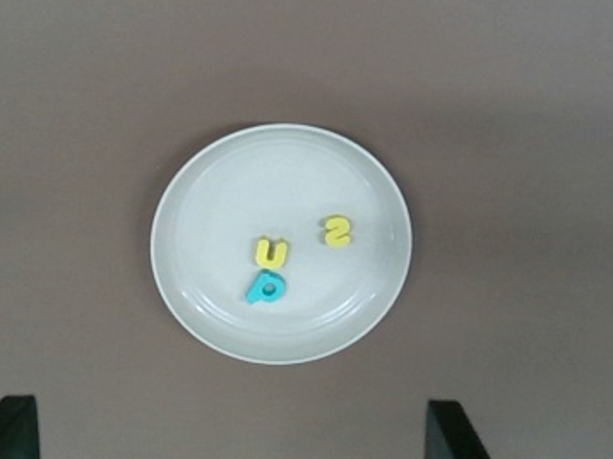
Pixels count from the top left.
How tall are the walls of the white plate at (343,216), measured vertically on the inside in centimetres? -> 1.8 centimetres.
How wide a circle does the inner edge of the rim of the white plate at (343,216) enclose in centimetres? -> 18.8 centimetres.
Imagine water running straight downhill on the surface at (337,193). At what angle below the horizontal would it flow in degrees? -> 2°.
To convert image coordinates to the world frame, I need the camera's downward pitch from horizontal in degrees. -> 68°.
